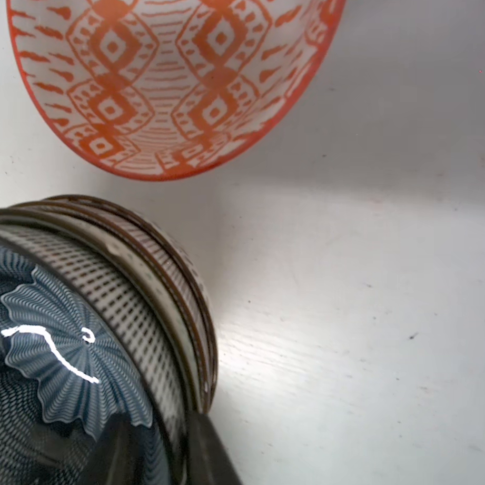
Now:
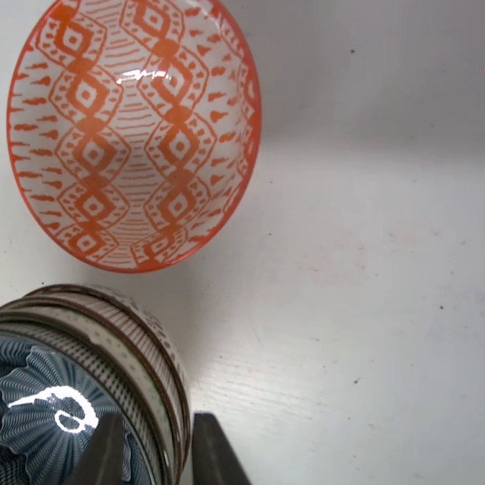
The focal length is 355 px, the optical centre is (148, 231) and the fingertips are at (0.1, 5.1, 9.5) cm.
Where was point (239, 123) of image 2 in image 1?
out of view
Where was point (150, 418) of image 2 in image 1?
[178, 353]
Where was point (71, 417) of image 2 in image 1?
[88, 345]
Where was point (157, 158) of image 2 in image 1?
[191, 54]
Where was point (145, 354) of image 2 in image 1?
[171, 278]
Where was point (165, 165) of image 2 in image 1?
[200, 63]
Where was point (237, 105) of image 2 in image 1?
out of view
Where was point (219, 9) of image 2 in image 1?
out of view
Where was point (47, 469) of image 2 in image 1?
[61, 398]
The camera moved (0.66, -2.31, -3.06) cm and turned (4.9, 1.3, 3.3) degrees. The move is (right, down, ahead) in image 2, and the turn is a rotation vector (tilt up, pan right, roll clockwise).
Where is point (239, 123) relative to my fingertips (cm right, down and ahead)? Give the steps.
Match in image 1: out of view, so can't triangulate
Depth ≈ 15.1 cm
Right of the camera ≈ 3.9 cm
Down from the camera ≈ -4.3 cm
Offset = (right, down, depth) - fingertips = (3.9, -4.3, 15.1) - (0.1, 5.1, 9.5) = (3.8, -9.4, 5.6) cm
Between the fingers? no
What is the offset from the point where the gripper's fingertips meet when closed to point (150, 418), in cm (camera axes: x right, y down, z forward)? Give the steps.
Match in image 1: (178, 353)
Lens distortion: small, but non-square pixels can throw off triangulation
Depth ≈ 11.9 cm
Right of the camera ≈ 0.1 cm
Down from the camera ≈ 5.9 cm
Offset = (right, down, depth) - fingertips = (0.1, 5.9, 11.9) - (0.1, 5.1, 9.5) = (0.0, 0.8, 2.4) cm
Between the fingers? no
